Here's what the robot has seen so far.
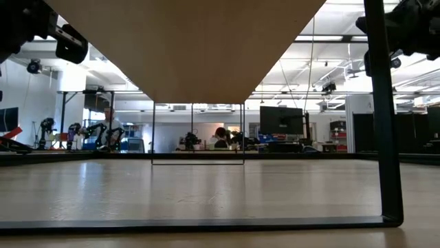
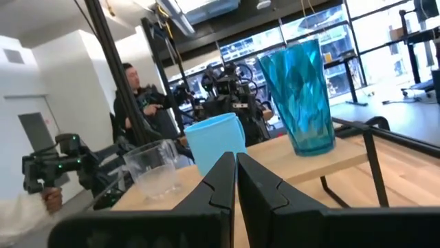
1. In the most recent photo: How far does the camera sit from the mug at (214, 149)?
Roughly 31.7 centimeters.
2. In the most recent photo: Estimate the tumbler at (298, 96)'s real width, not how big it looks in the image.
7.3 centimeters or so.
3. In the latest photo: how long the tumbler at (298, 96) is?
It's 15.5 centimeters long.
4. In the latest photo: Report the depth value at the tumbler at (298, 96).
Roughly 30.8 centimeters from the viewpoint.
